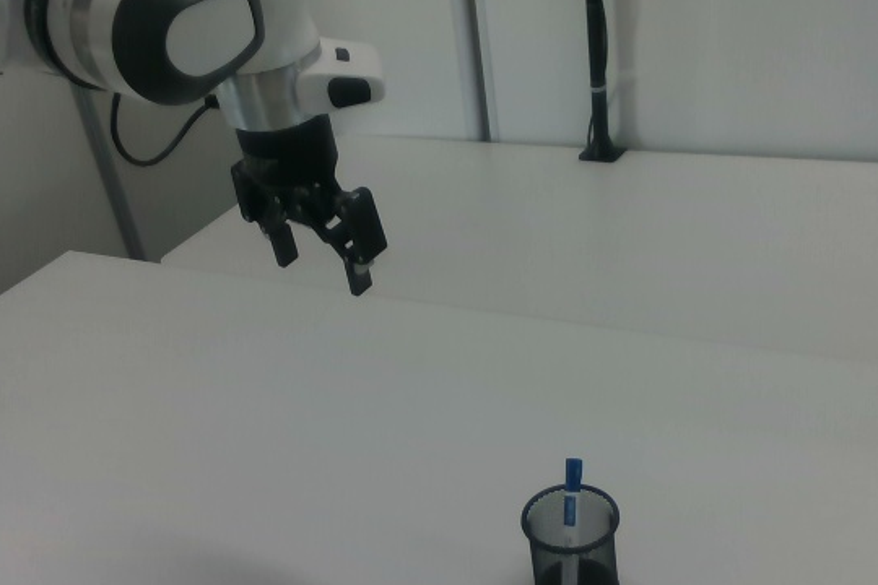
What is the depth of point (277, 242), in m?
0.90
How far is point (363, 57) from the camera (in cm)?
76.5
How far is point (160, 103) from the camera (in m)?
0.66
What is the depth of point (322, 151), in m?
0.79
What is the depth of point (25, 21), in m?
0.67
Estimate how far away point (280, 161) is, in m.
0.78
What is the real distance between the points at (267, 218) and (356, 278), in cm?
9.6
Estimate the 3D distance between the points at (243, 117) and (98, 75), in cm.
11.9
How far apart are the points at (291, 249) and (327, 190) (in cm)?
12.0
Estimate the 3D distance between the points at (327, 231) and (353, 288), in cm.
6.0
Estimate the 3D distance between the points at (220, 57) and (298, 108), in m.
0.10
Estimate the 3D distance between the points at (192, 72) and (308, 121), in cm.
14.4
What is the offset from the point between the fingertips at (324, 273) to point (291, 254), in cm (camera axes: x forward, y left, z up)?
2.0, 3.3, 2.0
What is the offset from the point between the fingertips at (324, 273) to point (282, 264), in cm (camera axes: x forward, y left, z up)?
1.4, 4.1, 1.0
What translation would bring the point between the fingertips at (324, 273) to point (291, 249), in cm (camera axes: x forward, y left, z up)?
1.8, 3.3, 2.4
